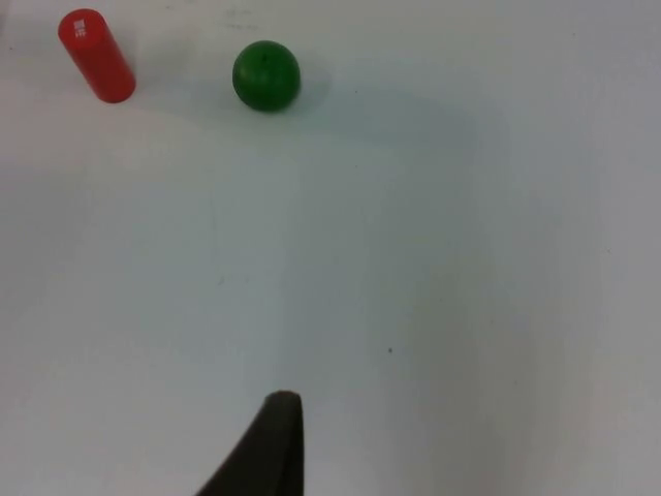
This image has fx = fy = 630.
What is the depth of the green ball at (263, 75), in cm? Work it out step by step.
Actual size ≈ 4.3 cm
Edge pixels: (232, 75), (300, 75)
Apparent size = 300 − 232 = 68 px
Depth = focal length × actual size ÷ apparent size = 630 × 4.3 ÷ 68 = 39.8 cm
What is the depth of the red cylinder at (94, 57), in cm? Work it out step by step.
Actual size ≈ 2.7 cm
Edge pixels: (77, 66), (116, 46)
Apparent size = √((116 − 77)² + (66 − 46)²) = 44 px
Depth = focal length × actual size ÷ apparent size = 630 × 2.7 ÷ 44 = 38.7 cm
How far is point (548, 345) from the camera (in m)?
0.369
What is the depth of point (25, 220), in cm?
40.6
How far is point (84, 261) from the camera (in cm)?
39.5
